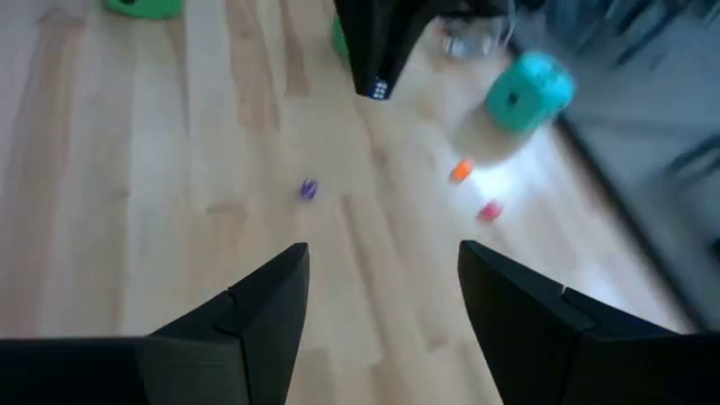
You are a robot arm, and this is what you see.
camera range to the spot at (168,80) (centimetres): 36.1
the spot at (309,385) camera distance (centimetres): 26.1
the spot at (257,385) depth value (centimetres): 6.5
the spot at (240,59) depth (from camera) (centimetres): 41.3
